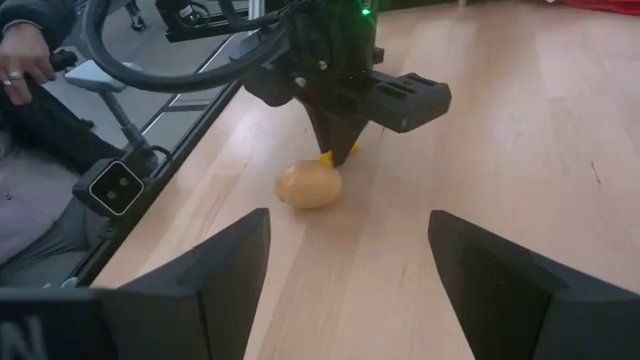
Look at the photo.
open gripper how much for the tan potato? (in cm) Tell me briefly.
About 3.9 cm across.
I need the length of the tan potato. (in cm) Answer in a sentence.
It's about 5.6 cm long.
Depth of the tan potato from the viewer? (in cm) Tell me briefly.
Maybe 26.3 cm.
